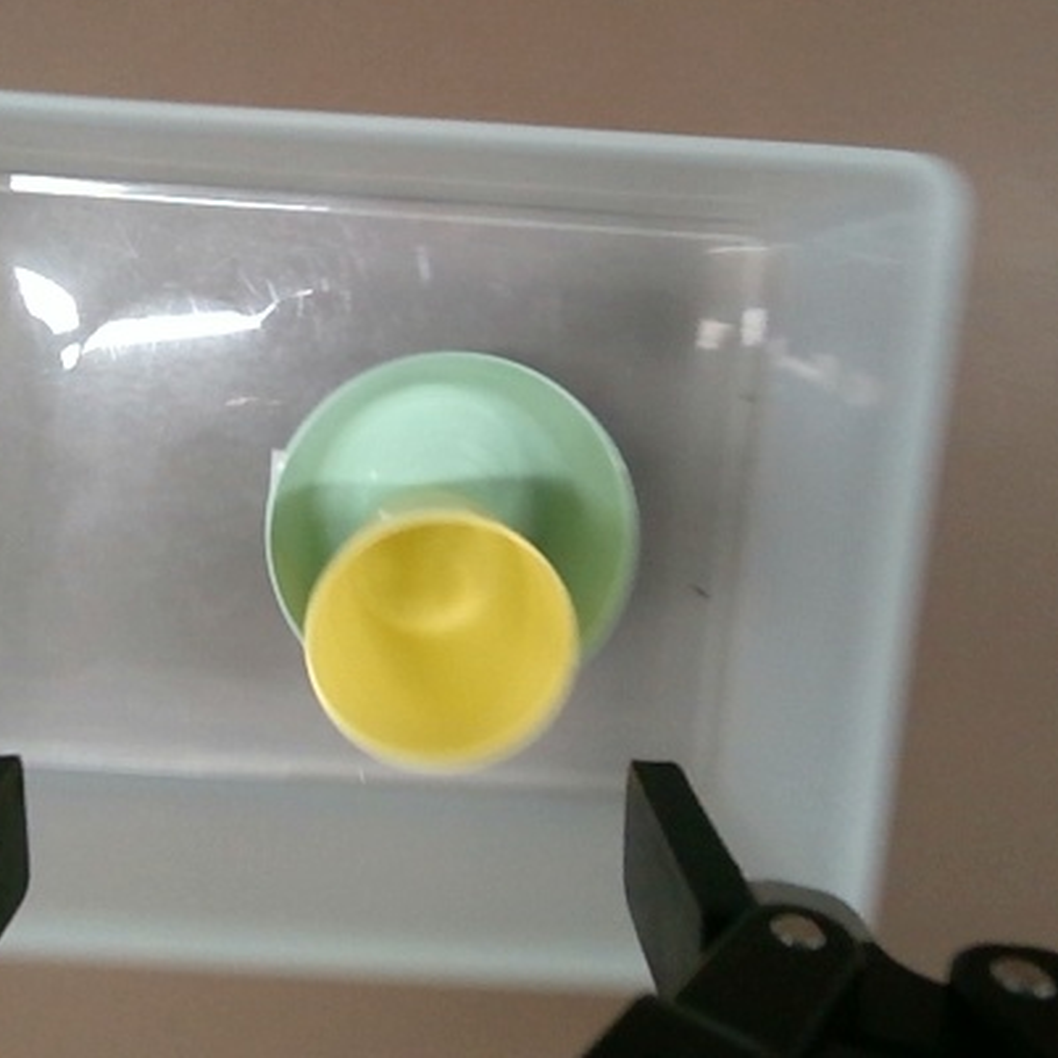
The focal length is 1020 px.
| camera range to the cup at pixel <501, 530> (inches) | 11.2 |
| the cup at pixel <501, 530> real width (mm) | 123 |
